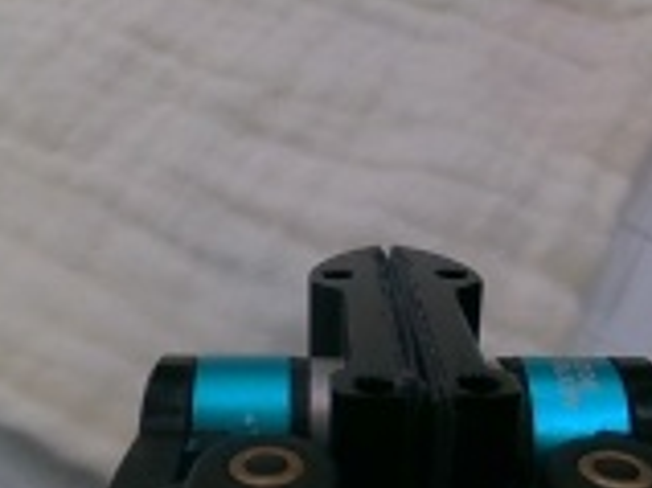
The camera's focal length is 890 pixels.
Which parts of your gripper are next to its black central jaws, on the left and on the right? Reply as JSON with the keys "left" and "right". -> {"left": "blue and black cylinder", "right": "blue and black cylinder"}
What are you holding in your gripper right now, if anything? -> Nothing; the jaws look closed and empty.
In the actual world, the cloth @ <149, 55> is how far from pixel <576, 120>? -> 71mm.
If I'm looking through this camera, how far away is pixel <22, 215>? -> 130mm.
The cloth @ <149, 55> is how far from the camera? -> 149mm.
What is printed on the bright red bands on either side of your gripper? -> The bands are blue, not red; the faint marking on the right one isn't readable.
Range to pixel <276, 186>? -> 136mm.
